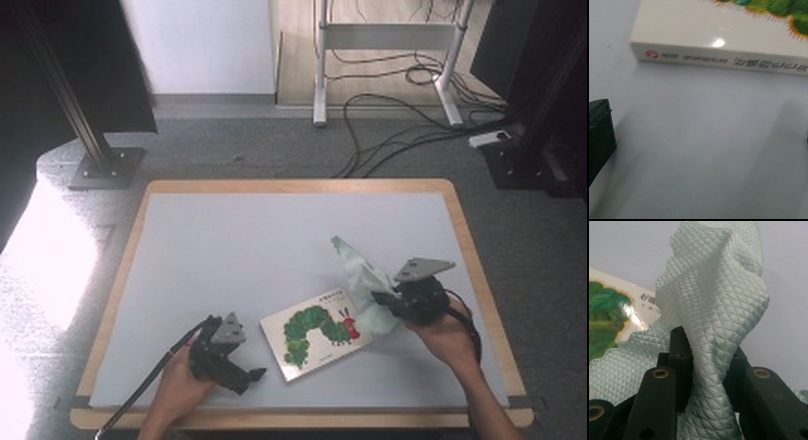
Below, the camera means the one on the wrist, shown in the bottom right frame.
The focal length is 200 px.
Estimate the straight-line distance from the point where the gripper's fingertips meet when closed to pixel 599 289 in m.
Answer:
0.141

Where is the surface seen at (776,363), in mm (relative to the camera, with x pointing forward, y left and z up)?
(194, -73, -31)

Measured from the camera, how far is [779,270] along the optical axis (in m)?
0.263

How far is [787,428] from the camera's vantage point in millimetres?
49

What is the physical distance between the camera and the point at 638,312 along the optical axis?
7.52 inches

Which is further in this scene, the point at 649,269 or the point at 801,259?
the point at 801,259

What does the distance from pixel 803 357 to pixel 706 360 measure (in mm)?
159

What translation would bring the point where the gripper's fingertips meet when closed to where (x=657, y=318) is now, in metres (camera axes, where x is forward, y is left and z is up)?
(0.077, 0.039, 0.018)

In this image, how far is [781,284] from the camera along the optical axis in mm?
251

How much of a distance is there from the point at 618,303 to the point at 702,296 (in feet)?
0.430

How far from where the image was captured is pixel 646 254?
0.834ft

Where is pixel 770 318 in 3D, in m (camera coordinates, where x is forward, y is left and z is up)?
(0.222, -0.078, 0.013)

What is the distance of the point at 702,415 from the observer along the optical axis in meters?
0.080

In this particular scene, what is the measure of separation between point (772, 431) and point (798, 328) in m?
0.190

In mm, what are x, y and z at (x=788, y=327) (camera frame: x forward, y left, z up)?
(218, -94, 3)

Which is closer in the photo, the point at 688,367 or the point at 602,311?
the point at 688,367

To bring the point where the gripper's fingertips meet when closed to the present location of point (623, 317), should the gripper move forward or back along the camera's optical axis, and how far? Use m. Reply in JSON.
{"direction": "forward", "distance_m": 0.074}

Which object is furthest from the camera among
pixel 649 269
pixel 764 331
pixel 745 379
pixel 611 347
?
pixel 649 269

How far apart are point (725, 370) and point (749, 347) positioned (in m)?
0.127

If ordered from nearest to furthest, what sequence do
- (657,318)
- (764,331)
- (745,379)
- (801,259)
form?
1. (745,379)
2. (657,318)
3. (764,331)
4. (801,259)

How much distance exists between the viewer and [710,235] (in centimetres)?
10.2

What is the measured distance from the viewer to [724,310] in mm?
82

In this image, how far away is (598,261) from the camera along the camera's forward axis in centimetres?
23.9

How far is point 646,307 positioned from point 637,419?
0.158 m

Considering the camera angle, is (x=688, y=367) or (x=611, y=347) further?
(x=611, y=347)

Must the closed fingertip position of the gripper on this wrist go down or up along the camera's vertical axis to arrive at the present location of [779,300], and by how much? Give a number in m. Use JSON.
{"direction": "up", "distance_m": 0.040}

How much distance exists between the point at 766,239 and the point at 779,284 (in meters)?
0.088
